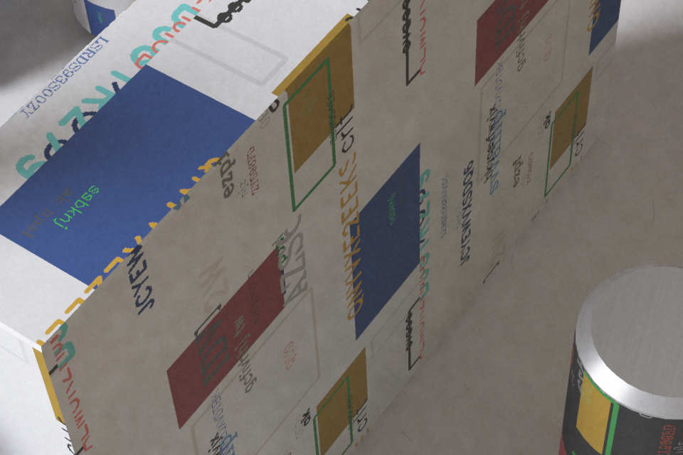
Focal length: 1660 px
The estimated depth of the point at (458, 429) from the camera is 608 millimetres.
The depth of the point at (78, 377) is 402 millimetres.
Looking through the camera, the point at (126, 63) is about 437 millimetres away.
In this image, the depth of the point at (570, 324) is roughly 635 millimetres.
